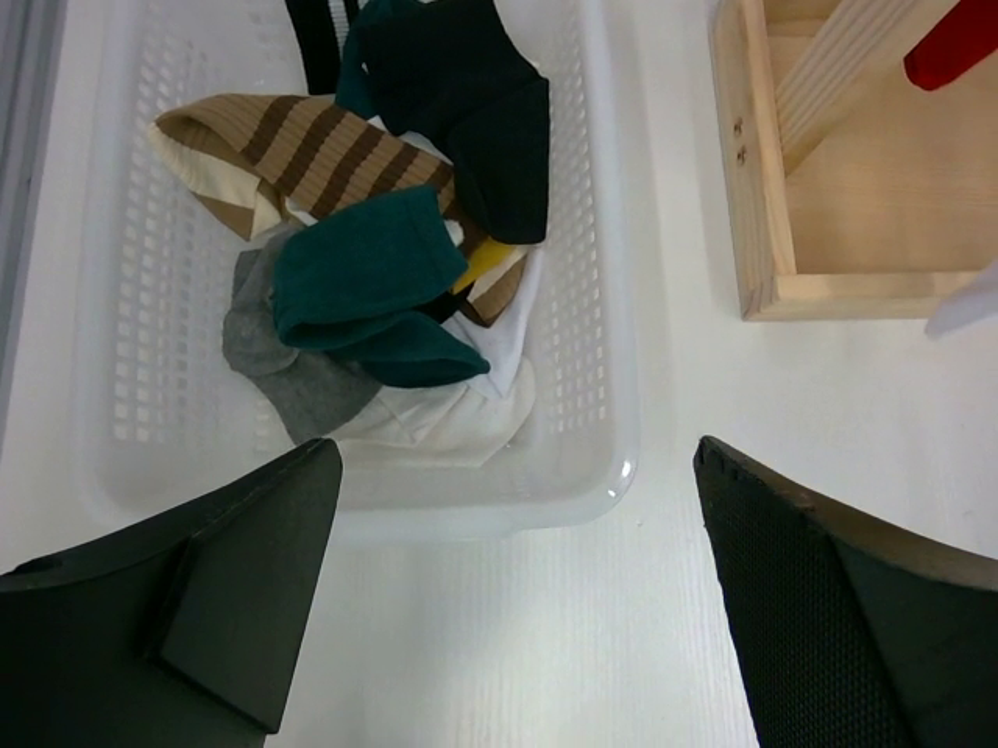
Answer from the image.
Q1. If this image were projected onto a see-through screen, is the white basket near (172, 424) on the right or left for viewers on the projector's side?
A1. left

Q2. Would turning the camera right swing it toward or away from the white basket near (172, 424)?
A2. away from

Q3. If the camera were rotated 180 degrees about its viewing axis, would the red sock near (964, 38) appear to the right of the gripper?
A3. no

